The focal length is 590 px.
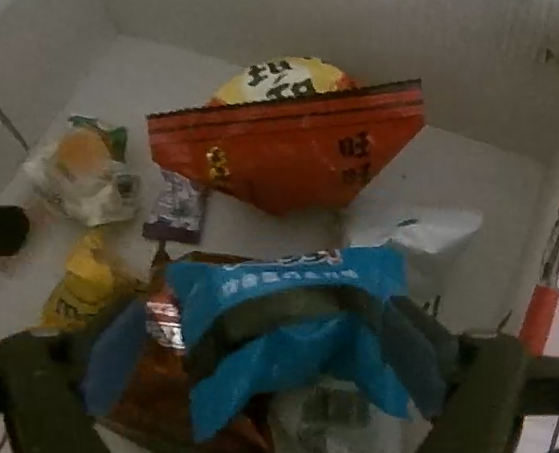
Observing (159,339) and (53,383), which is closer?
(53,383)

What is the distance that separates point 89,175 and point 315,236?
0.108 metres

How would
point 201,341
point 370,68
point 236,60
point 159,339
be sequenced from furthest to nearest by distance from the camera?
point 236,60 → point 370,68 → point 159,339 → point 201,341

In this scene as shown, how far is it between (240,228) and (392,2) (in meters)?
0.124

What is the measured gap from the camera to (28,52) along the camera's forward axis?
287 millimetres

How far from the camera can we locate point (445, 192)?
27.4 cm

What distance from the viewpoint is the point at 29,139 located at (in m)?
0.314

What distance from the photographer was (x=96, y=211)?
267 mm

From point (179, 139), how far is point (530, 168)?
0.545 ft

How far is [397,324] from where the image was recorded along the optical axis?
0.116 m

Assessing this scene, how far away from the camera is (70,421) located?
0.069m

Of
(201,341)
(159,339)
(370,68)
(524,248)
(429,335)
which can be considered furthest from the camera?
(370,68)

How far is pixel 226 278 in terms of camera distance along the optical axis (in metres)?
0.184

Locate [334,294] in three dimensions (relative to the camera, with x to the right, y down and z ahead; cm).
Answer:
(1.6, 2.0, 17.8)

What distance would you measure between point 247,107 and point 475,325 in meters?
0.131

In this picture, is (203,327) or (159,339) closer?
(203,327)

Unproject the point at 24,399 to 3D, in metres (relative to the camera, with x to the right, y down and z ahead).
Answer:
(-0.034, 0.024, 0.073)

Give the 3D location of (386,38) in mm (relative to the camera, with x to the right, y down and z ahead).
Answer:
(48, -83, 255)

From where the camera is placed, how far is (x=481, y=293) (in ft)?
0.823

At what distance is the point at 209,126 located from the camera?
8.79 inches

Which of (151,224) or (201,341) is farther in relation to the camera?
(151,224)

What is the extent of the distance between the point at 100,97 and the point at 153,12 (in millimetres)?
58

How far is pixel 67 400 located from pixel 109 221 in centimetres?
20.5
